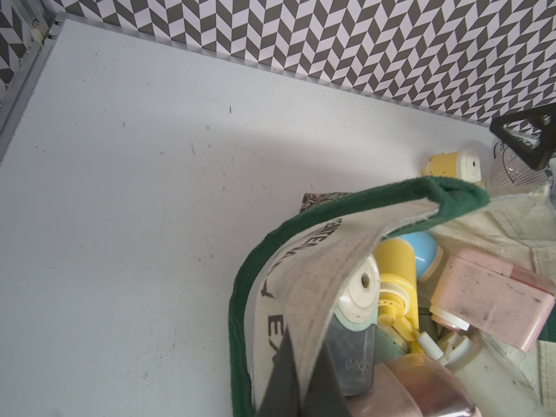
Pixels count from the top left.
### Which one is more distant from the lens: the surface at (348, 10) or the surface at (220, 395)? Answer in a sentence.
My answer is the surface at (348, 10).

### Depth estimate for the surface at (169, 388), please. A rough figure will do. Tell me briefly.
24 cm or so.

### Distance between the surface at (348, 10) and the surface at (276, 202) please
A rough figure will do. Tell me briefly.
Somewhere around 32 cm.

